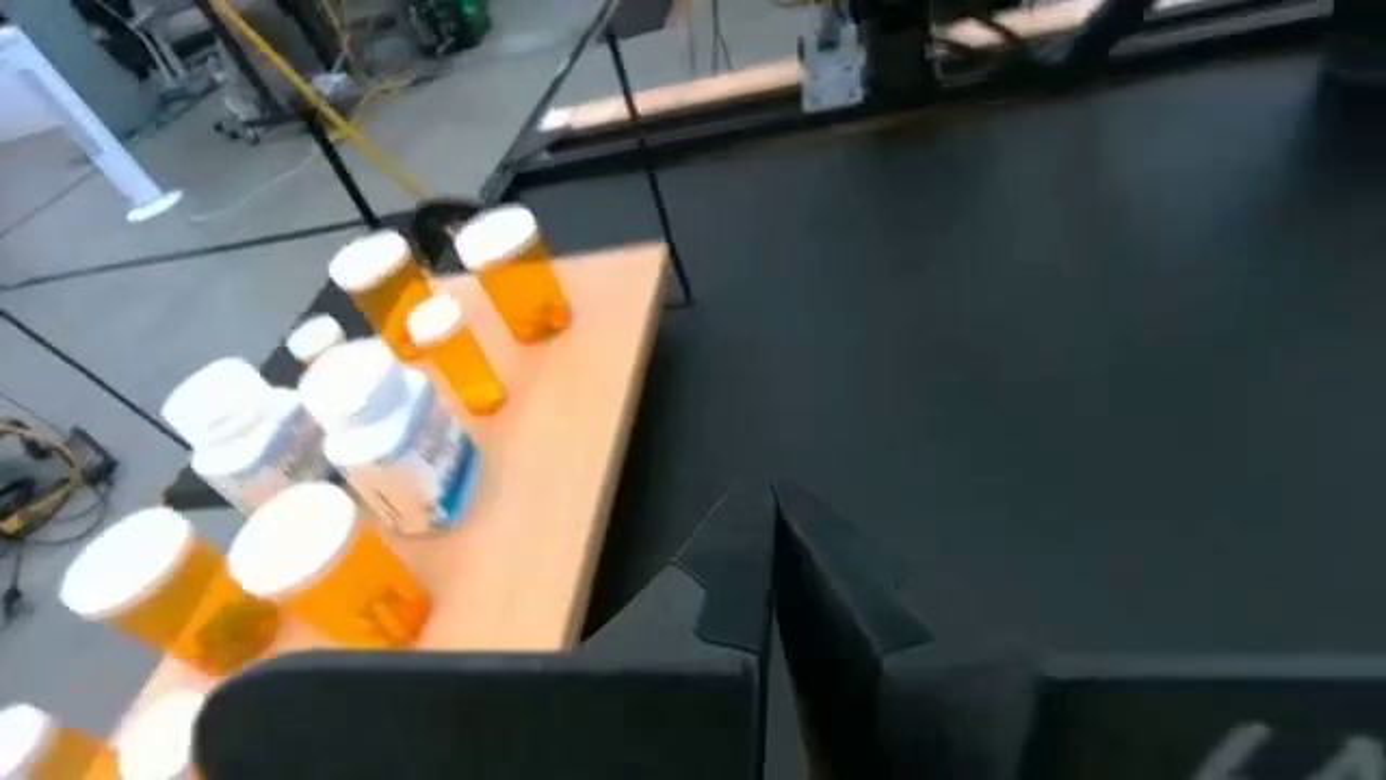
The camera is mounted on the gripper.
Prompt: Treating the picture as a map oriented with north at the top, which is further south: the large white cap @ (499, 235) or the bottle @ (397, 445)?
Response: The bottle.

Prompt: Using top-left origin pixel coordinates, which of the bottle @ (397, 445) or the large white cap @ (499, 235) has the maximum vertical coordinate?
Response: The bottle.

